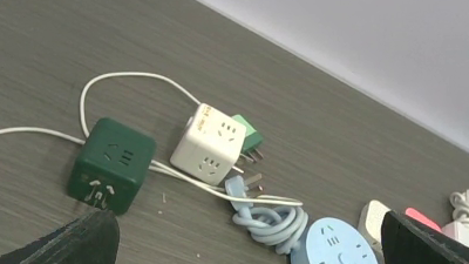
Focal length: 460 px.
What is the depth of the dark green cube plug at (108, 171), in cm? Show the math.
True size ≈ 7.5 cm
Opposite edges: (92, 205), (129, 128)
Apparent size = √((129 - 92)² + (205 - 128)²) = 85 px
Depth = focal length × true size / apparent size = 460 × 7.5 / 85 = 40.6 cm
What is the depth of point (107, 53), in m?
0.532
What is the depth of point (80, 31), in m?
0.533
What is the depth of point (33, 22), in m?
0.504
